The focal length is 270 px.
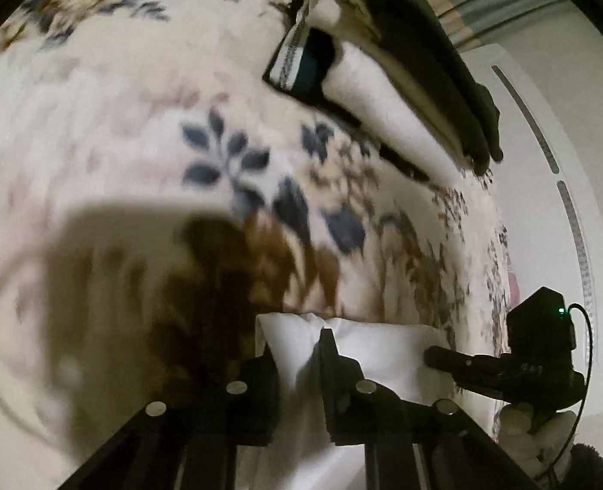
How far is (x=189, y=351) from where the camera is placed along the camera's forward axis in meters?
0.12

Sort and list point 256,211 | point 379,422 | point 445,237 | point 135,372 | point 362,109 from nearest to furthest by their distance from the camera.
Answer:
point 379,422
point 135,372
point 256,211
point 362,109
point 445,237

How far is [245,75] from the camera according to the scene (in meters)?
0.20

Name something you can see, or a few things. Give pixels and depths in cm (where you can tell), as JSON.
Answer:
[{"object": "small white garment", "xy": [365, 354]}, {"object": "floral blanket", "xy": [132, 145], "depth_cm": 12.6}]

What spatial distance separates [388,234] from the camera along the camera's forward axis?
0.26 metres

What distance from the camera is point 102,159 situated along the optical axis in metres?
0.11

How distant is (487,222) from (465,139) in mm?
438

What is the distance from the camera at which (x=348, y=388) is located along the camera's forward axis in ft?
0.26

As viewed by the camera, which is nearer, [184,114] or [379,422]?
[379,422]

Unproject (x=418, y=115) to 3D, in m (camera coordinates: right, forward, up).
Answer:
(0.127, 0.241, 0.144)

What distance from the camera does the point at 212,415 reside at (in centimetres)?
6.3

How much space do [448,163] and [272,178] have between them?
0.865 feet

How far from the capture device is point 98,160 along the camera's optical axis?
111mm

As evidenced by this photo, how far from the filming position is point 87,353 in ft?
0.27

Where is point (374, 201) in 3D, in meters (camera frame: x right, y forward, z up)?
(0.075, 0.260, 0.045)

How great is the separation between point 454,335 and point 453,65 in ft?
1.14

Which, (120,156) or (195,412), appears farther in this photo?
(120,156)

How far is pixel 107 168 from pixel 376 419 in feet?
0.56
